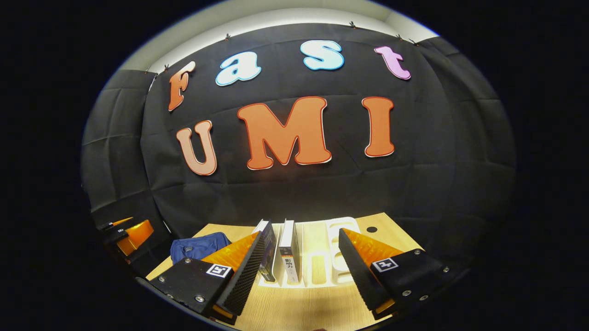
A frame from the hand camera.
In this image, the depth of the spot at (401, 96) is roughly 49 centimetres.
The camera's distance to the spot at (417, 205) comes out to 67 centimetres.
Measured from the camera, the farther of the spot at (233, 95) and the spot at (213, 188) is the spot at (213, 188).
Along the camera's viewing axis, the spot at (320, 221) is 47 centimetres out.
